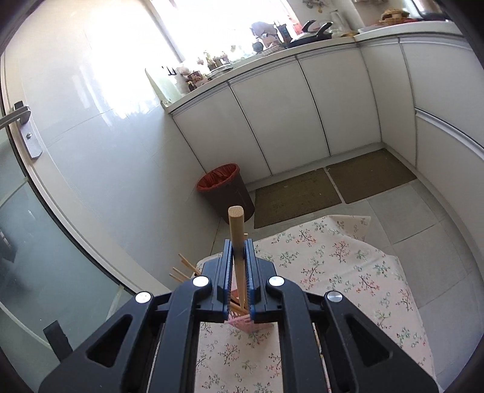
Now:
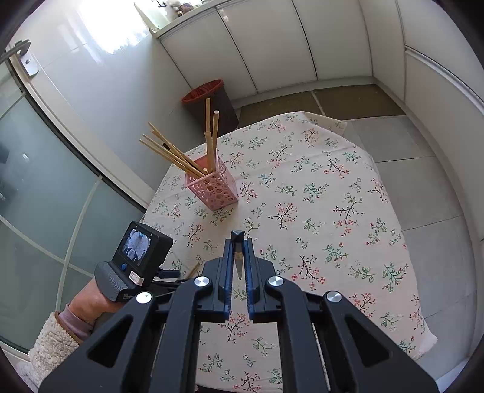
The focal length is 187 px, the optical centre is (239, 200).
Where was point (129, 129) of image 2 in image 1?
[145, 223]
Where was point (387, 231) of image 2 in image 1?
[410, 336]
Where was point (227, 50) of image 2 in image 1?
[240, 130]
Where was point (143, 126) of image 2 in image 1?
[160, 219]
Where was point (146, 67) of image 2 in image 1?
[159, 149]
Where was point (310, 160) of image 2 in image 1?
[342, 279]
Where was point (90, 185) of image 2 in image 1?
[111, 295]
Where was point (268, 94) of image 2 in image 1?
[282, 175]
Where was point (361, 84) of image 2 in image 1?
[371, 152]
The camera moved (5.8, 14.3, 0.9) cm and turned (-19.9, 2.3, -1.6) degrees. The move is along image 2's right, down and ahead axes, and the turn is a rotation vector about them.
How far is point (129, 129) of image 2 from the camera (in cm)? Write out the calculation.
In image 1: (145, 223)
Lens distortion: too large to triangulate
Depth ≈ 63.0 cm
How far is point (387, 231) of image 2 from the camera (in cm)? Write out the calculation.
In image 1: (410, 336)
Lens distortion: too large to triangulate
Depth ≈ 23.8 cm
